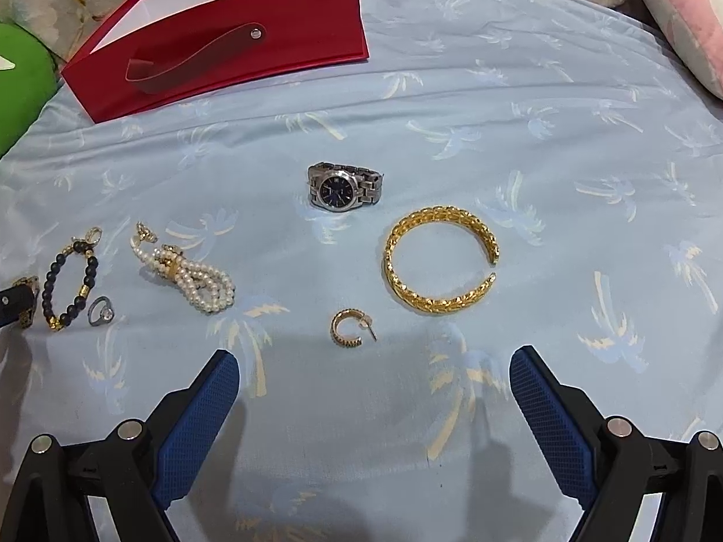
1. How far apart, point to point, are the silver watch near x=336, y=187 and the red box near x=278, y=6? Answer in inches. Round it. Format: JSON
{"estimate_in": 8}
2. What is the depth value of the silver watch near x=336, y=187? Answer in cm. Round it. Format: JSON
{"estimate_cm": 19}
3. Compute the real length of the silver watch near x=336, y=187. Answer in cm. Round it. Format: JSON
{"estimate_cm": 4}
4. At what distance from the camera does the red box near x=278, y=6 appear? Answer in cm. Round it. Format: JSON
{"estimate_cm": 24}
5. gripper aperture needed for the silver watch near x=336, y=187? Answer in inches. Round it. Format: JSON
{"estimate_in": 1}
